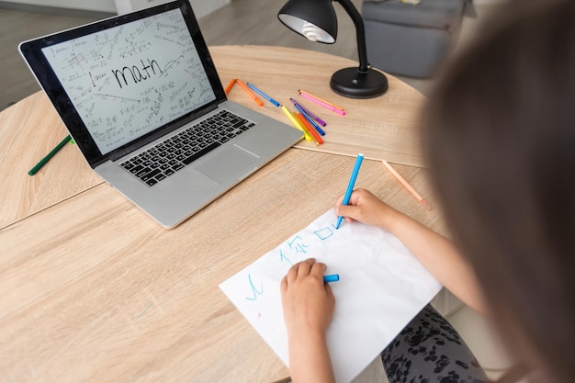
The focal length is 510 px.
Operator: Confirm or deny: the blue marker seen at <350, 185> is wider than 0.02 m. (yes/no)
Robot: no
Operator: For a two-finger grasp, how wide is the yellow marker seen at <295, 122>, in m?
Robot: 0.011 m
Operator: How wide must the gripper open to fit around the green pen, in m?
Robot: 0.010 m
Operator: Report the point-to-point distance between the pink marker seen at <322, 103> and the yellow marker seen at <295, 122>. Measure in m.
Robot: 0.109 m
